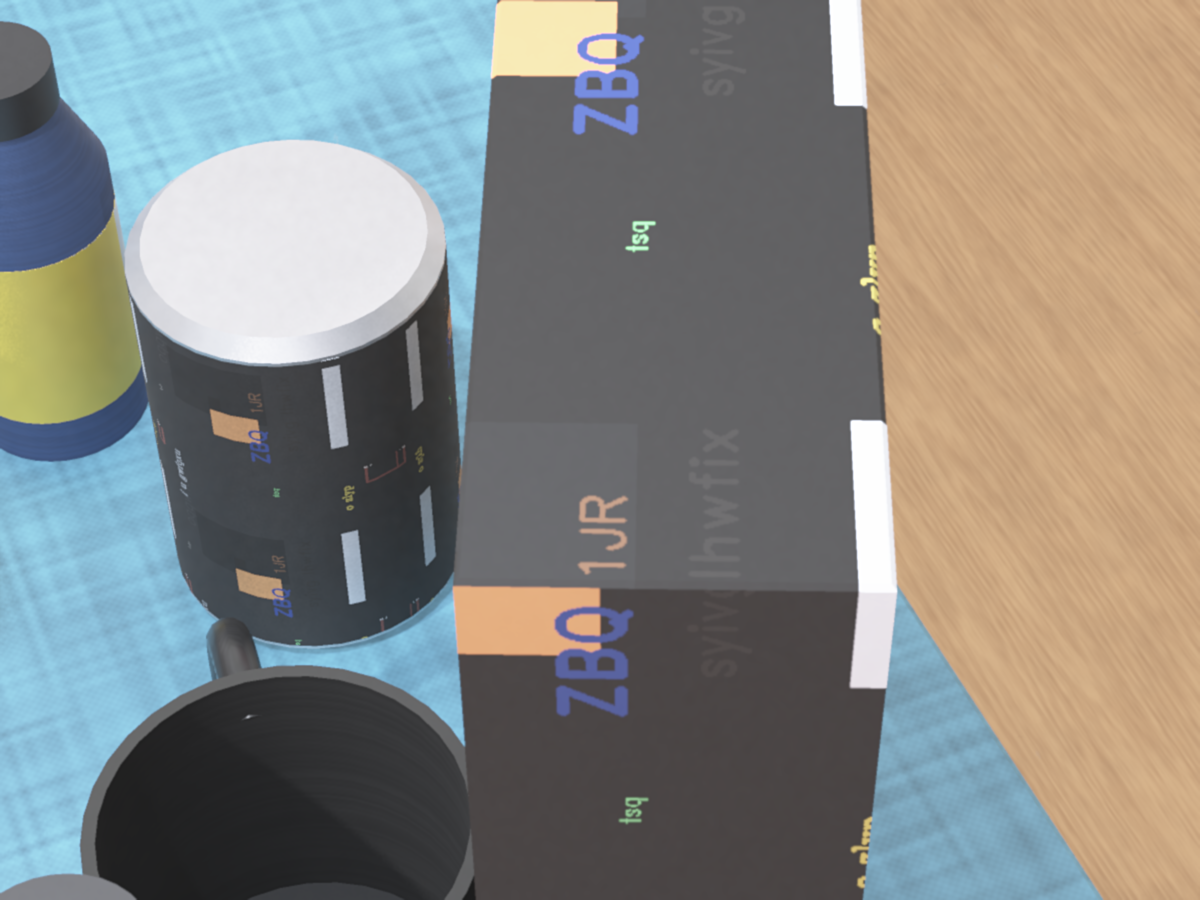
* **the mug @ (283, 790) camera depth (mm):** 622
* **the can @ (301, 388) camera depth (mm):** 628
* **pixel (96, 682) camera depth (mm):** 695
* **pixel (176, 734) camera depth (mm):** 591
